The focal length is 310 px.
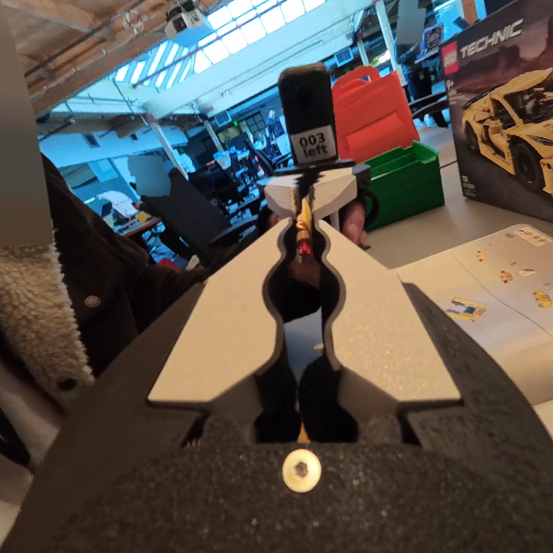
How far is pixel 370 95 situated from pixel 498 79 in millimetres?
706

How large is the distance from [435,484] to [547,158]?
1.487 feet

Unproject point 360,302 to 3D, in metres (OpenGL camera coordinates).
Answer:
(0.024, -0.007, -0.087)

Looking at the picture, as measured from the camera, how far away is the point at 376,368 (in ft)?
0.228

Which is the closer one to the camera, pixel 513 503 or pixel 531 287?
pixel 513 503

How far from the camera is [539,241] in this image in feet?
1.152

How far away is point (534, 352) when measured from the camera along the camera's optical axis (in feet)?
0.725

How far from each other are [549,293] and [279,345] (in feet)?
1.056

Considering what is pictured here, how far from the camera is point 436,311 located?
82 millimetres

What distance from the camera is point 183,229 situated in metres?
1.284

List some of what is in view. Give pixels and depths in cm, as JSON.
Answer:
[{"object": "green bin", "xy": [406, 189], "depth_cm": 55.8}, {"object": "red pin", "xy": [305, 247], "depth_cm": 13.7}, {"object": "open instruction booklet", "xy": [539, 306], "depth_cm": 26.0}]

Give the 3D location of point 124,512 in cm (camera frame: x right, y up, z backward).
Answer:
(-2.1, -3.4, -5.0)

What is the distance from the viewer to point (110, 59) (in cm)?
469.8

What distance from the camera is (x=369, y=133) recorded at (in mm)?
1026

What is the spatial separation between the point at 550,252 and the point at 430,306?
0.368 m

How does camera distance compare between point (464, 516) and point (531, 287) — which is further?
point (531, 287)

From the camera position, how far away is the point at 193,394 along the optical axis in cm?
6.9

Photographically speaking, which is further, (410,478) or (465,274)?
(465,274)
